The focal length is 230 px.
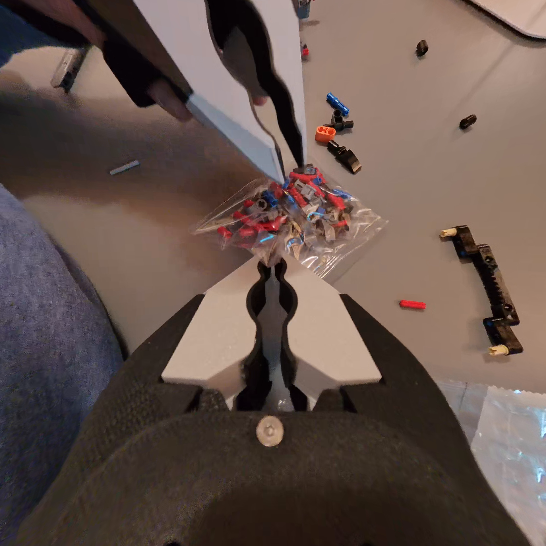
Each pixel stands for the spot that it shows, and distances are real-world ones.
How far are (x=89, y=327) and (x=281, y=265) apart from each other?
0.385 ft

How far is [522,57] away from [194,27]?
11.14 inches

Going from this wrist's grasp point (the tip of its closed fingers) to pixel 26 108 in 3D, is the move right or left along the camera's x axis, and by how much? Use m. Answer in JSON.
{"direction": "left", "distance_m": 0.223}

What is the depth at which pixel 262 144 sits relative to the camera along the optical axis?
120 millimetres

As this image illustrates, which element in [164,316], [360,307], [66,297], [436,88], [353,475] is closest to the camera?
[353,475]

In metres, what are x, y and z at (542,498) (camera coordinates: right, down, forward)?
(0.146, 0.122, 0.124)

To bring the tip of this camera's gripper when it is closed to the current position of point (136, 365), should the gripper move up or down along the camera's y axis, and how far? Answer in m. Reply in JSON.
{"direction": "down", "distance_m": 0.042}

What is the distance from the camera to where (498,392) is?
12.5cm

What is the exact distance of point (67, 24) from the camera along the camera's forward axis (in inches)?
4.97

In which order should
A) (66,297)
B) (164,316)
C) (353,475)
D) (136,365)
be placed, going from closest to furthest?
1. (353,475)
2. (136,365)
3. (66,297)
4. (164,316)

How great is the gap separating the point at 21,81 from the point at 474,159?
0.404 meters

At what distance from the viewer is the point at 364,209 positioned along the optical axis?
0.561 feet

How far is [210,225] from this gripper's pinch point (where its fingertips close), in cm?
5.1

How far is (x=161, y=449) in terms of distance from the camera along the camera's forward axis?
0.153 feet

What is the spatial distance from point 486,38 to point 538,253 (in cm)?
20.0

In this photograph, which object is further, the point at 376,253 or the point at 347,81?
the point at 347,81

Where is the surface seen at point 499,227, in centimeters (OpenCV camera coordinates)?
(16.3, -3.2, 16.5)

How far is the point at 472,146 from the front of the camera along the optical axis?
0.181 metres

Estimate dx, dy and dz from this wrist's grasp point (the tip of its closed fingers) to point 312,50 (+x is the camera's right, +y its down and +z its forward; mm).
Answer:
(36, -188, 57)

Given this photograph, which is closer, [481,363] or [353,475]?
[353,475]

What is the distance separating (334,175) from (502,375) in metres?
0.174

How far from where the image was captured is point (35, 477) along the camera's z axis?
0.314 ft

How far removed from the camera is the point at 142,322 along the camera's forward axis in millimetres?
161

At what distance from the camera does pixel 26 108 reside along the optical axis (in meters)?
0.207

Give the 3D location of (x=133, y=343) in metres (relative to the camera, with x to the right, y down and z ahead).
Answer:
(-0.096, 0.048, 0.158)

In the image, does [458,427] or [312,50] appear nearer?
[458,427]

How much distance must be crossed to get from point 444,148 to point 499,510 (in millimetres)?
220
